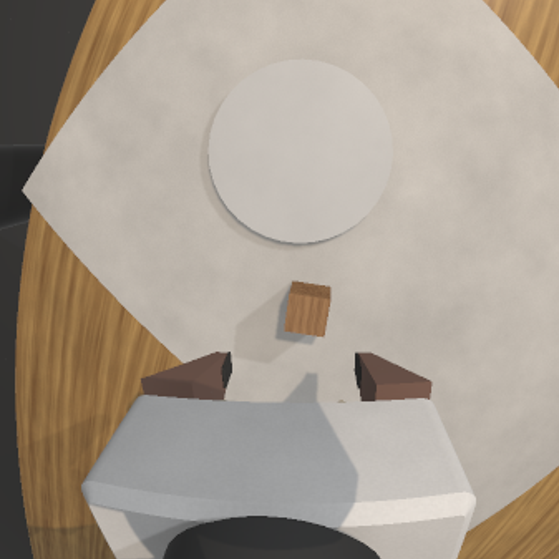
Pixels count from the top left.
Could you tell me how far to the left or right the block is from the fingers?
Right: 0.6 centimetres
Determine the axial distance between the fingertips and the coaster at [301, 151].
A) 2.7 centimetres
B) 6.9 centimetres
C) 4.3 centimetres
B) 6.9 centimetres
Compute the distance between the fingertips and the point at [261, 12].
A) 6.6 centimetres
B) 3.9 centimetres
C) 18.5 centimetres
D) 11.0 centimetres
C) 18.5 centimetres
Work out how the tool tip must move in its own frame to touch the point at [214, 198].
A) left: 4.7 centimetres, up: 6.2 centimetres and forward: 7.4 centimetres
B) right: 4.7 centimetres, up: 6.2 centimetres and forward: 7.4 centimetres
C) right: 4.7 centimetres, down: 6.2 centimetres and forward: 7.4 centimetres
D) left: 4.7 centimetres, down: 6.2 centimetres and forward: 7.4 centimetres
A) left: 4.7 centimetres, up: 6.2 centimetres and forward: 7.4 centimetres
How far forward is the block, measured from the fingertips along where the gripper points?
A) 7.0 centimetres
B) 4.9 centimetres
B) 4.9 centimetres
